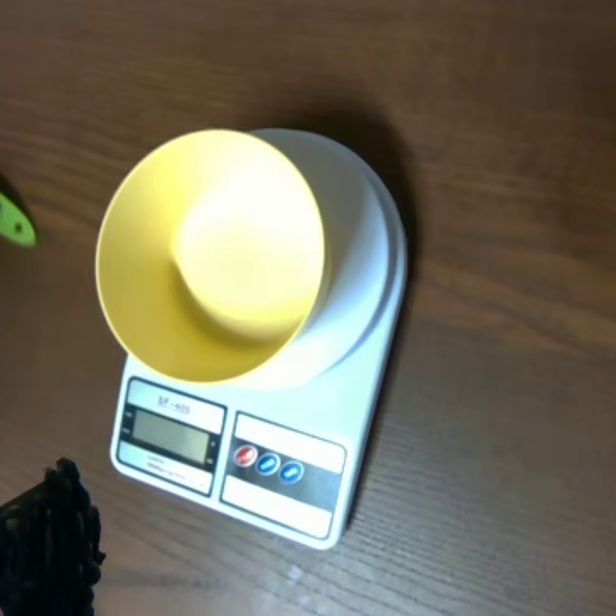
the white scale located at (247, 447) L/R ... Left.
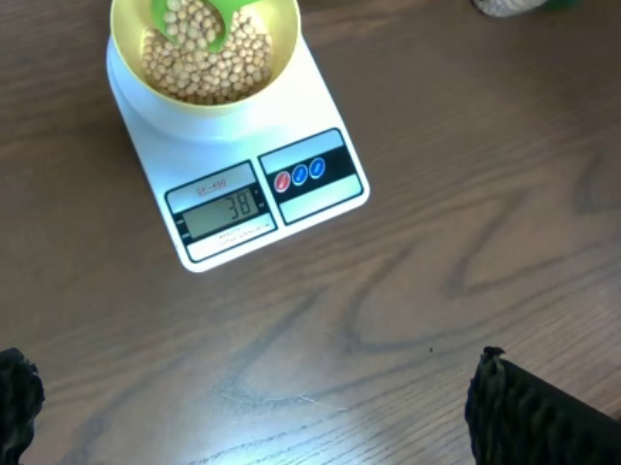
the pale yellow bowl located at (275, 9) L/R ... Right.
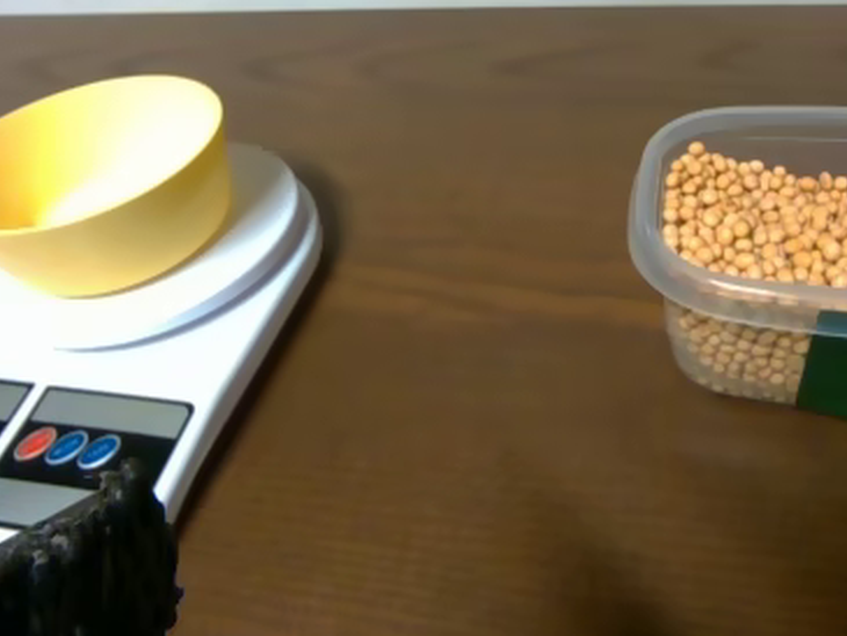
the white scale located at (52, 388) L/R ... Left.
